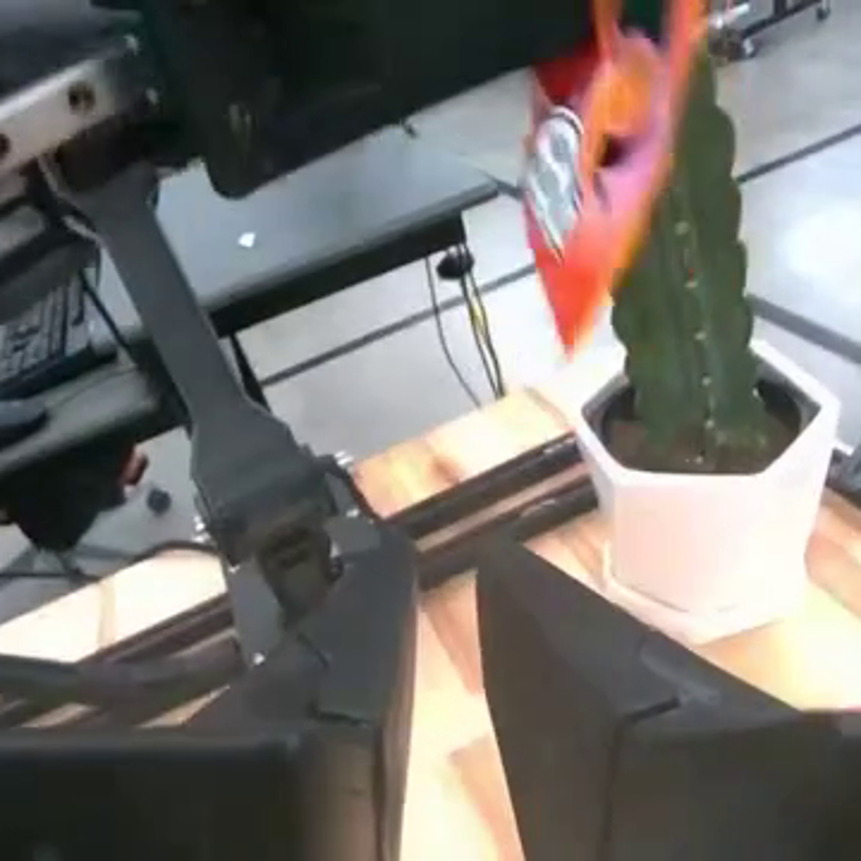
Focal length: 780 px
1. Compute the distance along the gripper's forward axis from the finger tips to the white pot at x=706, y=489. No need to be exact. Spell it out.
ten inches
2. Determine the left-right offset of the white pot at x=706, y=489 from the fingertips. No need to be exact. Spell it out.
six inches right
